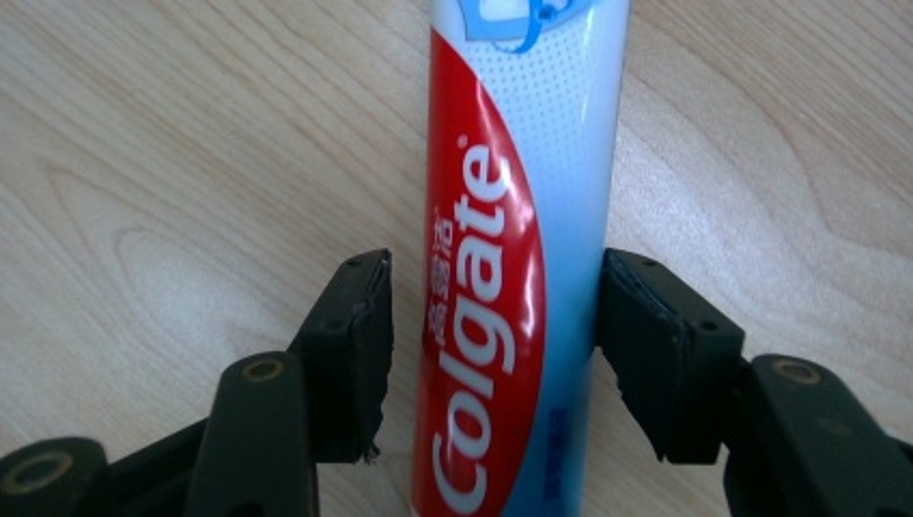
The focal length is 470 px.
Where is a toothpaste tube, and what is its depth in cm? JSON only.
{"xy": [528, 54], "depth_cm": 7.7}
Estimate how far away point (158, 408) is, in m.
0.14
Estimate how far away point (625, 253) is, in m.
0.09
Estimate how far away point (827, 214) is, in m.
0.12
